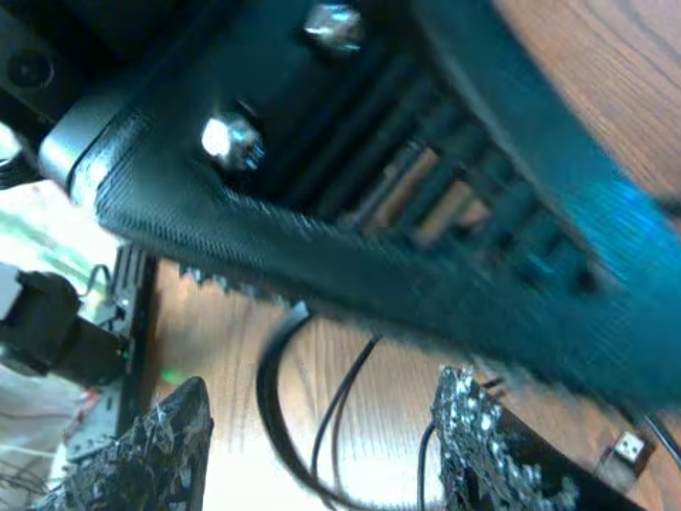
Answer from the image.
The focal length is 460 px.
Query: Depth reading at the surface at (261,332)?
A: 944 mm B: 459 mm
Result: B
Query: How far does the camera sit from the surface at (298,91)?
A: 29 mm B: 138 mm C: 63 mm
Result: C
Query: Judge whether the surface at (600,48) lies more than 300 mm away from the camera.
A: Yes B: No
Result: A
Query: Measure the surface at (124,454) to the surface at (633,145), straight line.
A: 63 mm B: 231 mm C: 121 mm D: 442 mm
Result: D
